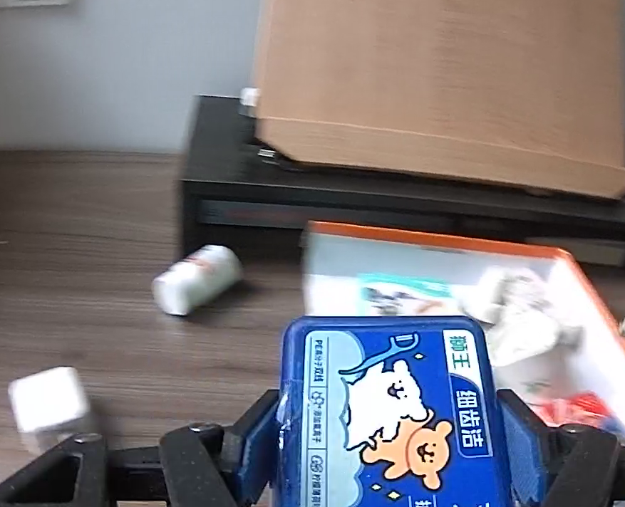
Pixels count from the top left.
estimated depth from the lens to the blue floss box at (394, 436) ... 12.0 cm.
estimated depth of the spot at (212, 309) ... 38.6 cm.
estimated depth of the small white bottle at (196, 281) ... 36.7 cm.
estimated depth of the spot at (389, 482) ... 11.2 cm.
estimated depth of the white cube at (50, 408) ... 25.9 cm.
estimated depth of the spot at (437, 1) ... 44.5 cm.
